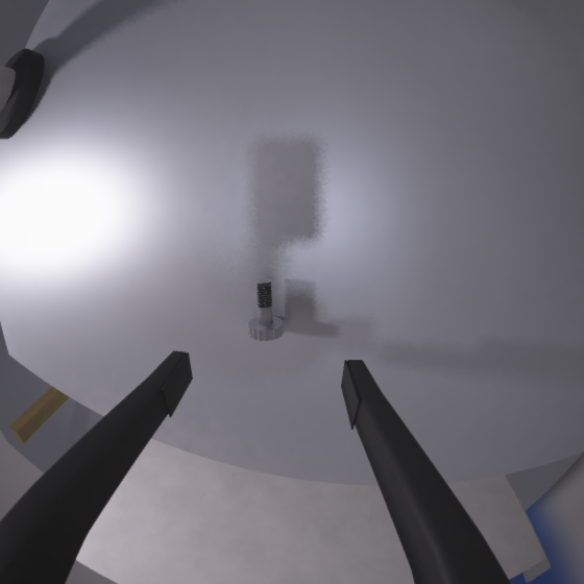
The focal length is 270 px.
Q: Where's the spot at (344, 410) relative to the claw, left or right?
A: Right.
Q: is the spot at (6, 314) more right than the gripper fingers
Return a boolean.
A: False
Q: Is the spot at (429, 120) right of the gripper or left of it?
A: Right.
Q: how far forward must the claw go to be level with the bolt
I need it in cm.
A: 3.4 centimeters.
Q: fingertips to the spot at (429, 120), forward component along the approach axis only (cm)?
A: 4.0 centimeters.
